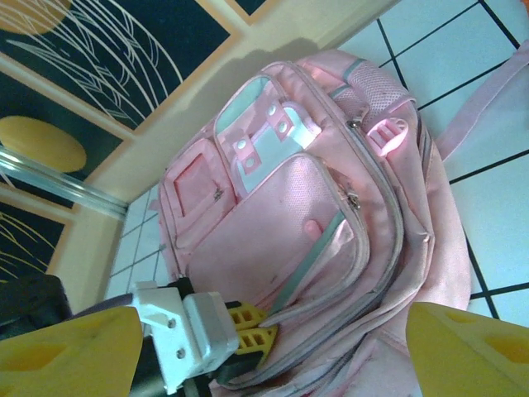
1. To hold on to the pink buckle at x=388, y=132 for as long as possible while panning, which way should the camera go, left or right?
right
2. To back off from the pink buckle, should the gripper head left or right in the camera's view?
left
